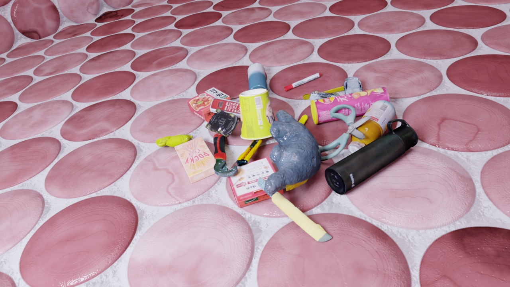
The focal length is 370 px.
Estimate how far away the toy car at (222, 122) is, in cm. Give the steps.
Edge pixels: (211, 117), (234, 128)
Real size parallel to the image plane ≈ 7.5 cm
Size in pixels = √((234 − 211)² + (128 − 117)²) = 25 px
Distance = focal length × real size ÷ size in pixels = 370 × 7.5 ÷ 25 = 111.0 cm
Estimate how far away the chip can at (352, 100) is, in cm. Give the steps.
Edge pixels: (311, 113), (389, 98)
Real size parallel to the image plane ≈ 22.6 cm
Size in pixels = √((389 − 311)² + (113 − 98)²) = 79 px
Distance = focal length × real size ÷ size in pixels = 370 × 22.6 ÷ 79 = 105.8 cm
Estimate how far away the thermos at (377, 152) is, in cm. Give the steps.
Edge pixels: (330, 188), (411, 127)
Real size parallel to the image plane ≈ 23.5 cm
Size in pixels = √((411 − 330)² + (188 − 127)²) = 101 px
Distance = focal length × real size ÷ size in pixels = 370 × 23.5 ÷ 101 = 86.1 cm
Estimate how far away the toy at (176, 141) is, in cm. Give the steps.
Edge pixels: (155, 143), (192, 138)
Real size parallel to the image plane ≈ 10.9 cm
Size in pixels = √((192 − 155)² + (143 − 138)²) = 37 px
Distance = focal length × real size ÷ size in pixels = 370 × 10.9 ÷ 37 = 109.0 cm
